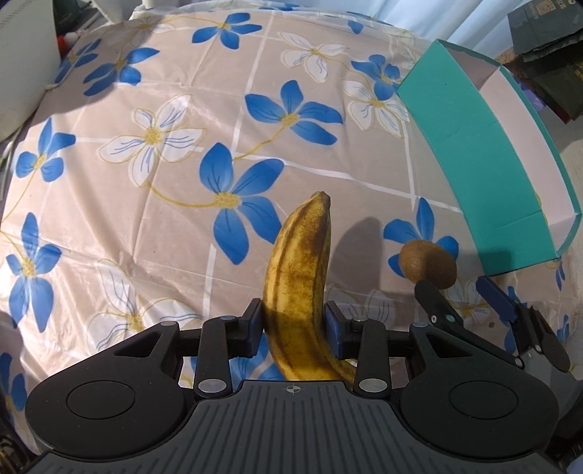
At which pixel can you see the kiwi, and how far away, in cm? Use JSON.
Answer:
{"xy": [427, 263], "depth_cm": 22.4}

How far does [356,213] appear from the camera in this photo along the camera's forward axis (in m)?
0.257

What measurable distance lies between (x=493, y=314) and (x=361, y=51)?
0.416 m

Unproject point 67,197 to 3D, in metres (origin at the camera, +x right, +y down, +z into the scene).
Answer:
(-0.221, -0.043, 0.198)

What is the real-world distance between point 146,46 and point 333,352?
16.09 inches

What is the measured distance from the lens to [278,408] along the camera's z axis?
0.053 m

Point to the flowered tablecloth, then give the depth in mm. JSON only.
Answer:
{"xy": [175, 204], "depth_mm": 222}

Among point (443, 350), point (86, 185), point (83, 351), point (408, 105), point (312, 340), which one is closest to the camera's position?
point (443, 350)

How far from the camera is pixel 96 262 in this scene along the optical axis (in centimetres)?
19.3

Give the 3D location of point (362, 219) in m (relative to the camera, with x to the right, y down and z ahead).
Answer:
(0.068, -0.021, 0.257)

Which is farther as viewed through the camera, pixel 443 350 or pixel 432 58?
pixel 432 58

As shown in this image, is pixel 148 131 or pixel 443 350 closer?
pixel 443 350

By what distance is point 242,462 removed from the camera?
39mm

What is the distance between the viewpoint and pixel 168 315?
0.197m

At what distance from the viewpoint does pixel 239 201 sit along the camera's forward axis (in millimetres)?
235

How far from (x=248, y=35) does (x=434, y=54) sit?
0.812ft

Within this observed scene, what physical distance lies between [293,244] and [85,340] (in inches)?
7.92

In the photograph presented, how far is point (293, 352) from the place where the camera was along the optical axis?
11.6 centimetres

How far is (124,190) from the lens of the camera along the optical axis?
21.4cm

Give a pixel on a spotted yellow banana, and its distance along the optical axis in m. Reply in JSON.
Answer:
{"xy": [297, 277], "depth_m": 0.134}
